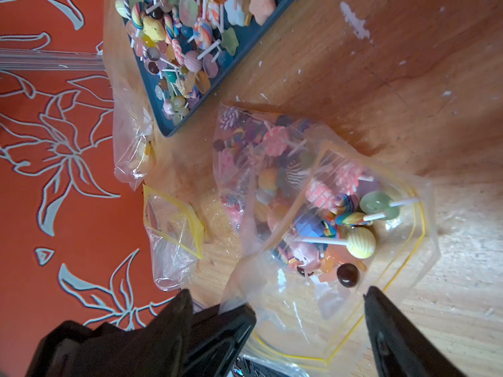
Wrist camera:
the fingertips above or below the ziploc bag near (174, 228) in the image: Below
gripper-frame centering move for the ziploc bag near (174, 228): 19 centimeters to the left, 17 centimeters down
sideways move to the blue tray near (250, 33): 3 centimeters to the left
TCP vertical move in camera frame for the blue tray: Up
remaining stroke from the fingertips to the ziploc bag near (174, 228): 24 centimeters
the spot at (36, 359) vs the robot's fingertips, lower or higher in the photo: Lower
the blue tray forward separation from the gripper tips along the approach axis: 16 centimeters
